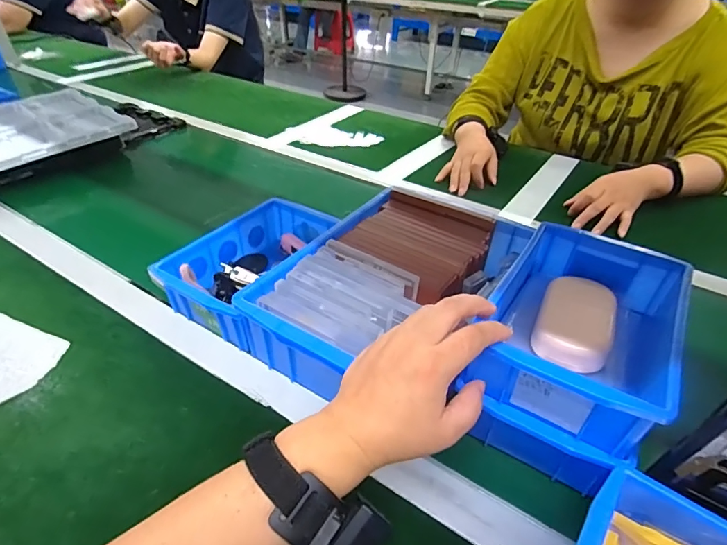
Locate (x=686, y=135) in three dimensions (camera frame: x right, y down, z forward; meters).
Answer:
(0.577, -0.241, 0.789)

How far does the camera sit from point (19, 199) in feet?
2.506

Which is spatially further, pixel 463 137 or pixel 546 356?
pixel 463 137

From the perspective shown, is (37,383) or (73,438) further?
(37,383)

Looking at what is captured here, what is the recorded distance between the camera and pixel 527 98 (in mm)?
933

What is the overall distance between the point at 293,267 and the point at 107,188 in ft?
1.998

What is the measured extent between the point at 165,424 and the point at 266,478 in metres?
0.176

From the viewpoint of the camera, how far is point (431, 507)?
31.9cm

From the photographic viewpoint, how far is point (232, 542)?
21.9cm

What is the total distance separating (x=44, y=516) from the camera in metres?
0.306

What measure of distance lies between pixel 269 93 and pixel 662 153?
914 mm

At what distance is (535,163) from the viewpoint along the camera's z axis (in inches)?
32.67

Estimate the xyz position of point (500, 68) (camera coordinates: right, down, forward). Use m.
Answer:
(0.287, -0.423, 0.933)

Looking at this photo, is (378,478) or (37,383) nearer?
(378,478)

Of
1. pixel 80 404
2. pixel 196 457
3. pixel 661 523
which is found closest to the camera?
pixel 661 523

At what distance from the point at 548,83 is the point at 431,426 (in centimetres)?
86.3

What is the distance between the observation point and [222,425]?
1.218 ft

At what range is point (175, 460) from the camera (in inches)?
13.59

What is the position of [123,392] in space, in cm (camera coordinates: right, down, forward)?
(-22.7, 11.4, 39.8)

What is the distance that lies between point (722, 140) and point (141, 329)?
0.928 m

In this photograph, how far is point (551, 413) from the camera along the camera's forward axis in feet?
1.000

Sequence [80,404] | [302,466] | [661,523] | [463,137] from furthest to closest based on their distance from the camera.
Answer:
[463,137]
[80,404]
[661,523]
[302,466]
